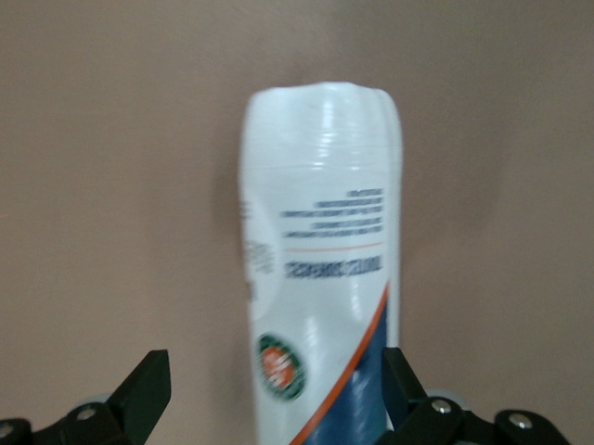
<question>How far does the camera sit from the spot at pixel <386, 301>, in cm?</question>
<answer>15.7</answer>
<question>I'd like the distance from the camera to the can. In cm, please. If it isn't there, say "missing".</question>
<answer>14.3</answer>
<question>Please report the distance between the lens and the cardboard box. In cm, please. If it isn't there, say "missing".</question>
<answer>missing</answer>
